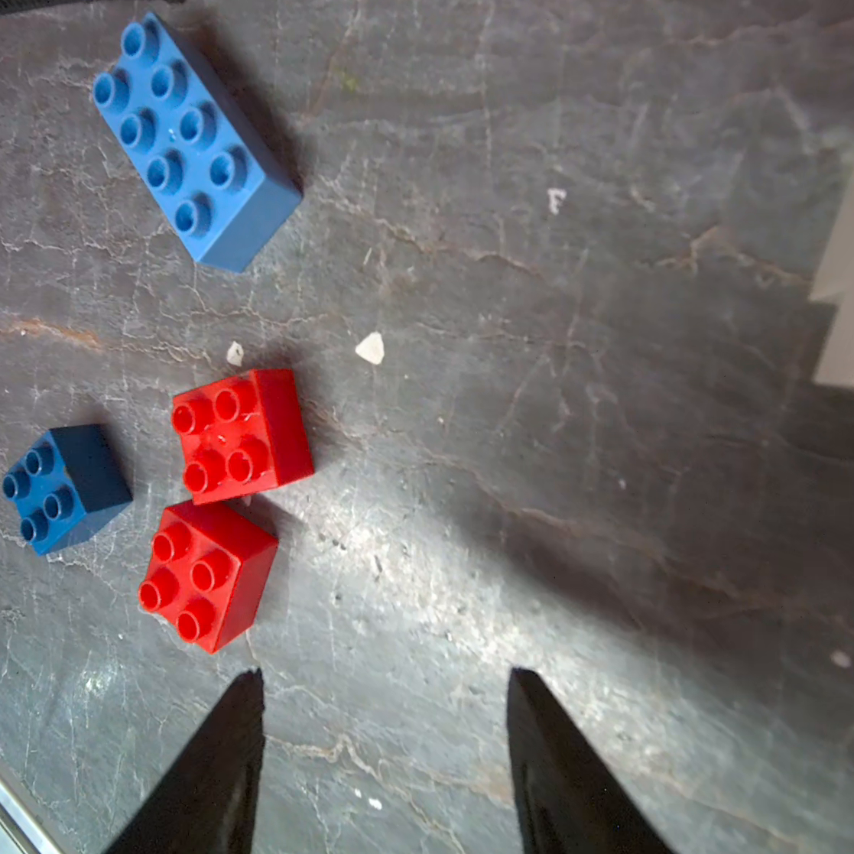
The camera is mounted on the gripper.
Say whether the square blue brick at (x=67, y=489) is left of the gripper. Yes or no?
yes
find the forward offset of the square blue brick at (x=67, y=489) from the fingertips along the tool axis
83 mm
